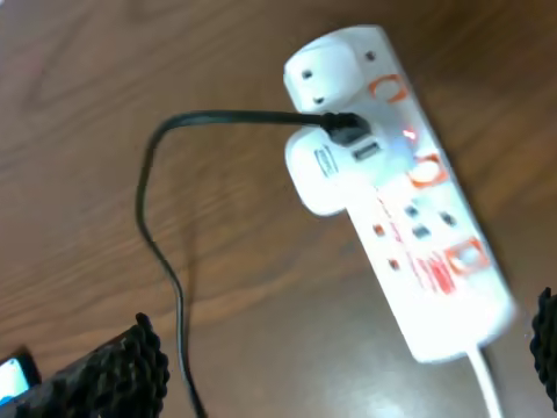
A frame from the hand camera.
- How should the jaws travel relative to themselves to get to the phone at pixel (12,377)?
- Left by 0.293m, down by 0.210m, forward by 0.169m.
